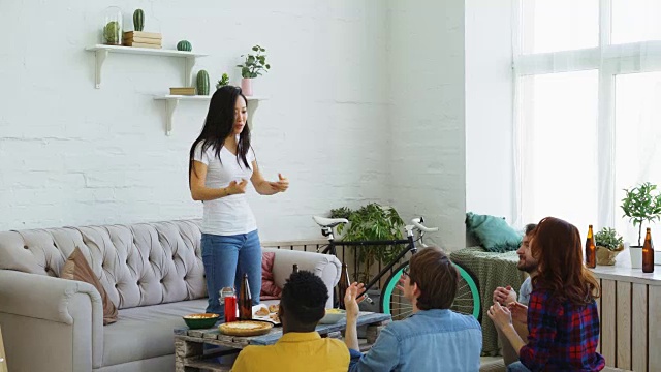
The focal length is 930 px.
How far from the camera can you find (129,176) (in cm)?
533

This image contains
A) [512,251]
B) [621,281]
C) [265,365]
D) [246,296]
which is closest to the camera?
[265,365]

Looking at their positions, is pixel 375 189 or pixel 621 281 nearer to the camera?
pixel 621 281

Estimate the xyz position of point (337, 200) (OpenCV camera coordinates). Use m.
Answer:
(0.05, 0.10, 6.32)

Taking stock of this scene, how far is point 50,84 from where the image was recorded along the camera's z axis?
16.5ft

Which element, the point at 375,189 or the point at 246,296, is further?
the point at 375,189

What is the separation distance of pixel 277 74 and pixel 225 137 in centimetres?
174

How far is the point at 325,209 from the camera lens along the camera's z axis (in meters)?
6.27

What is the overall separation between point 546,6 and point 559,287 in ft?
11.2

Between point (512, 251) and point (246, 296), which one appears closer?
point (246, 296)

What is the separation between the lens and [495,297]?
11.5ft

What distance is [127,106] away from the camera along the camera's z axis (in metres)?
5.30

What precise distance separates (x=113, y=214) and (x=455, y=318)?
291cm

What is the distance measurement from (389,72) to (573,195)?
1.59 m

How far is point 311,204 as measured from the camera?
6.18 metres

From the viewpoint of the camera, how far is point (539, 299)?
3029mm

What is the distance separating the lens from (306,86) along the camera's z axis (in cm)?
616

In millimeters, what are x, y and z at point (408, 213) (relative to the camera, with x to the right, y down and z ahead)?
(546, 192, 6500)

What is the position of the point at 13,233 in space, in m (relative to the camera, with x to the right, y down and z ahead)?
(-1.58, 0.23, 4.62)

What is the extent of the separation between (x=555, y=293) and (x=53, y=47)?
3205 millimetres

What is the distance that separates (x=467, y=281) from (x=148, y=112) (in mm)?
2138

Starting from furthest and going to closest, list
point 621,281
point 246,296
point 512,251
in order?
point 512,251
point 621,281
point 246,296

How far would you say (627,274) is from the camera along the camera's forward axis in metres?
4.89
